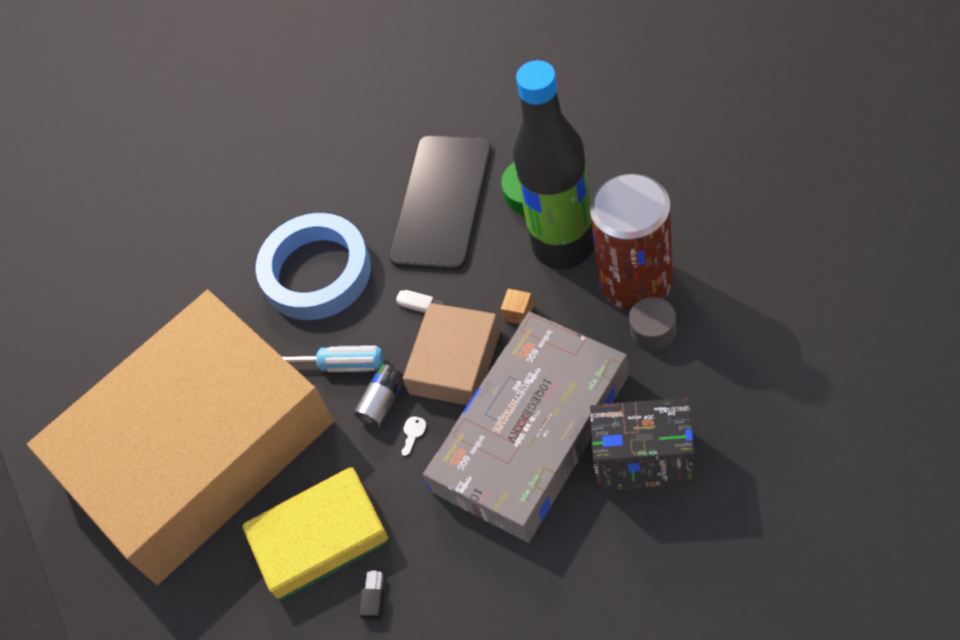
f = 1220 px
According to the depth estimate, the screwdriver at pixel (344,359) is 1.092 m from the camera.
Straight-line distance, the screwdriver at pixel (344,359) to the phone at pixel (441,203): 0.193 m.
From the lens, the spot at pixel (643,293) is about 1.068 m away.
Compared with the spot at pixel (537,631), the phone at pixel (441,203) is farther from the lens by 0.221 m.
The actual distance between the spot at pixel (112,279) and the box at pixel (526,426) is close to 0.464 m.
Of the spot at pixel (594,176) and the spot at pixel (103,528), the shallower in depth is the spot at pixel (103,528).
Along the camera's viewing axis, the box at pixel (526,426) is 1.013 m out.
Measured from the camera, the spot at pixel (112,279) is 1.207 m away.
